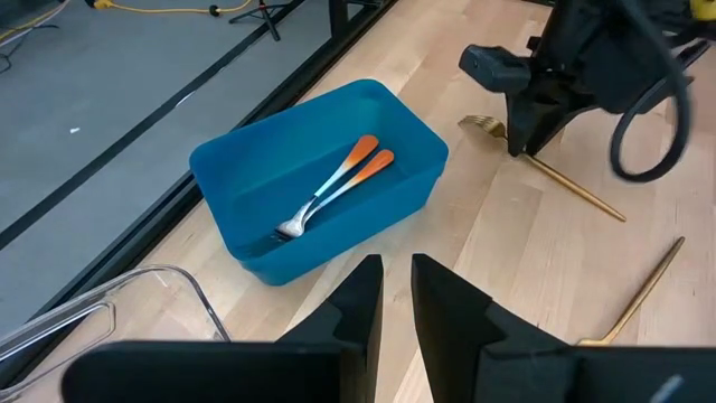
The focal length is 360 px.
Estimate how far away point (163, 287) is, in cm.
29.9
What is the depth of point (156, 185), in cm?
143.8
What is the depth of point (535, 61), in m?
0.29
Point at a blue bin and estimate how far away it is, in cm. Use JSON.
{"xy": [319, 184], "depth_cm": 35.8}
